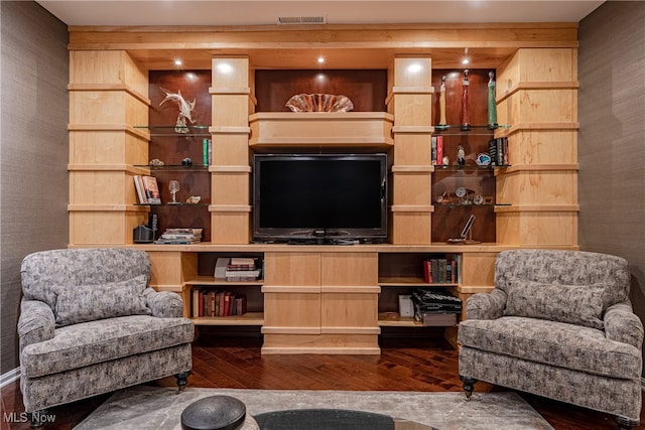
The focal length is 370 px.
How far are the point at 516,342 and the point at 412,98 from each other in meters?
2.10

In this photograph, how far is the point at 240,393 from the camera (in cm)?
243

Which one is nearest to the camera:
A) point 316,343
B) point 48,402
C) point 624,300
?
point 48,402

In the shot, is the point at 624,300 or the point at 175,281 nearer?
the point at 624,300

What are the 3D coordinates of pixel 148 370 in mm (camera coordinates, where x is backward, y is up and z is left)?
(-2324, -966, 1082)

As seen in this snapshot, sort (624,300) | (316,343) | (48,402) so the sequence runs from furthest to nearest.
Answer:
(316,343)
(624,300)
(48,402)

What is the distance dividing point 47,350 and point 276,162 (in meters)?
2.08

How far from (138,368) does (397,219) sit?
2.23 metres

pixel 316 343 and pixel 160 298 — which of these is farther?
pixel 316 343

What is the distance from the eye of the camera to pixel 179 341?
8.00ft

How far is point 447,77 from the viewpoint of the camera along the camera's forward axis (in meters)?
3.64

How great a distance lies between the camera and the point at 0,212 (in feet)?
8.16

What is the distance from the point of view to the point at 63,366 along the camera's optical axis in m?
2.05

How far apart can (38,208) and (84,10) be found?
5.31ft

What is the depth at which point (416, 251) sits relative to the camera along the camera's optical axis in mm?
3176

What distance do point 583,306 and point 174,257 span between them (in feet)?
9.98

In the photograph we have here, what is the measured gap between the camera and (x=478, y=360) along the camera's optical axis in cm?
236

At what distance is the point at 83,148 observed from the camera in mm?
3238

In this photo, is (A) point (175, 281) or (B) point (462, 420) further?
(A) point (175, 281)

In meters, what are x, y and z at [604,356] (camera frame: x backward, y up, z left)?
(-2.00, -0.76, -1.51)

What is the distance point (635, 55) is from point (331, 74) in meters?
2.38

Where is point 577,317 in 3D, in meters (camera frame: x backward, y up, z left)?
(-2.40, -0.66, -1.64)

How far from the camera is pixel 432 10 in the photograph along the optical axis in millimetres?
3002
